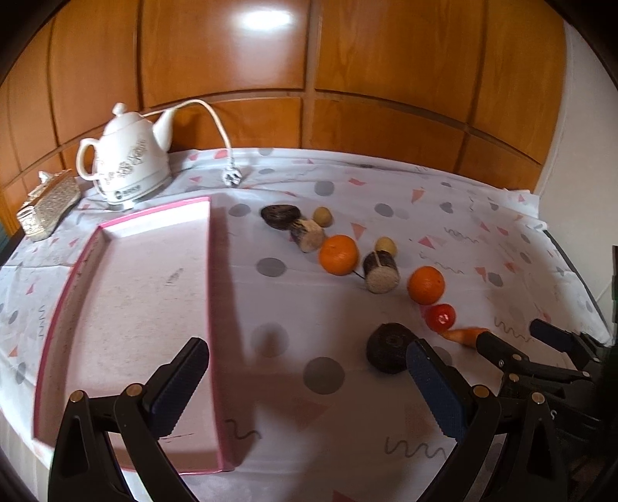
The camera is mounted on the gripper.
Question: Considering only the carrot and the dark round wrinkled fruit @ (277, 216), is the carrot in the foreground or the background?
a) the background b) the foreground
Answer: b) the foreground

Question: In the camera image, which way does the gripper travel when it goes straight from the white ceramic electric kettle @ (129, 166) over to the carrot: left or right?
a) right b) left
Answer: a) right

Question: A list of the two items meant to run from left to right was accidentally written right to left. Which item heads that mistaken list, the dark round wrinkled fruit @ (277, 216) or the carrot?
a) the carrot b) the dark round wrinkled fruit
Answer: a) the carrot

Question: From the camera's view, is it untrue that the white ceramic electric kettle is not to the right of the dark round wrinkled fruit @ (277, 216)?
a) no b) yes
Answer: a) no

